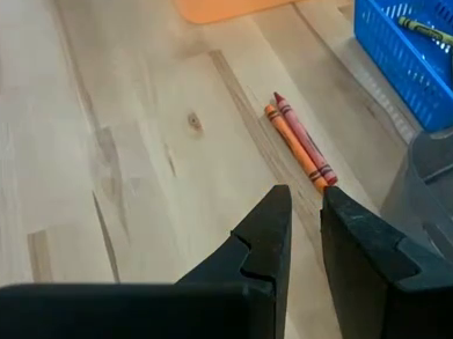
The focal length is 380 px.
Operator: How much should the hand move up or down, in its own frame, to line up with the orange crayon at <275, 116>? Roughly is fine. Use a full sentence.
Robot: The gripper's vertical error to the orange crayon at <275, 116>, expressed in its own frame, is 0.03 metres down.
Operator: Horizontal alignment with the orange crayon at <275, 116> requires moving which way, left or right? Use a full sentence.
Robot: Measured against the claw, the orange crayon at <275, 116> lies left.
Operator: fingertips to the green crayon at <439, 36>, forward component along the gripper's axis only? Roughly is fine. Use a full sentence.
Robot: The forward offset of the green crayon at <439, 36> from the gripper's fingertips along the tool axis is 0.27 metres.
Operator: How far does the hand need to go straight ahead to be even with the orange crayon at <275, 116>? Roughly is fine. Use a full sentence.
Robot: For the fingertips to be even with the orange crayon at <275, 116>, the arm must advance 0.19 metres.
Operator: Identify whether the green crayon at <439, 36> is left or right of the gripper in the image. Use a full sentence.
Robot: Relative to the gripper, the green crayon at <439, 36> is on the right.
